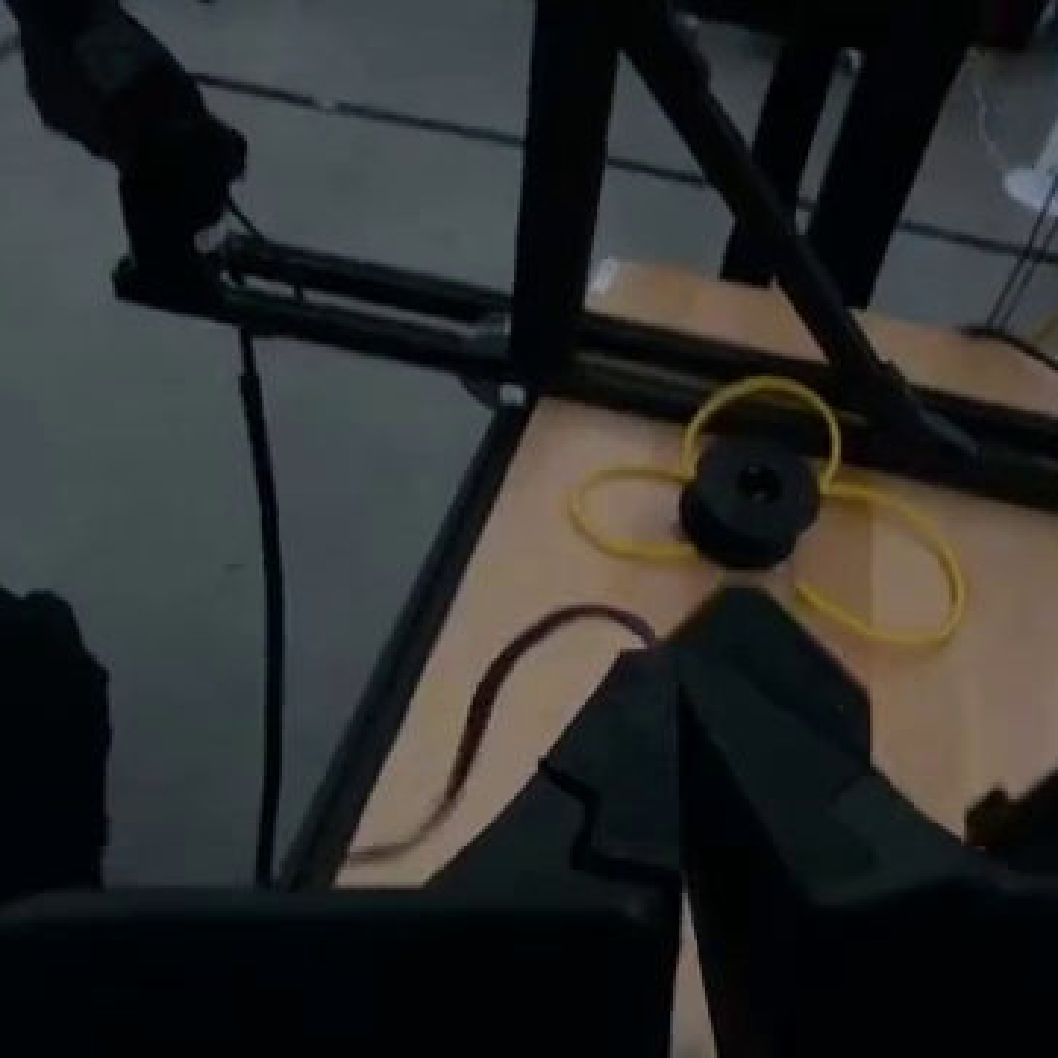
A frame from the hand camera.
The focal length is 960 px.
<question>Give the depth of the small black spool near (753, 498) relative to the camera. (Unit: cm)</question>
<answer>Approximately 49.9 cm.</answer>
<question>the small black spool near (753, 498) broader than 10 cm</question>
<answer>No.</answer>
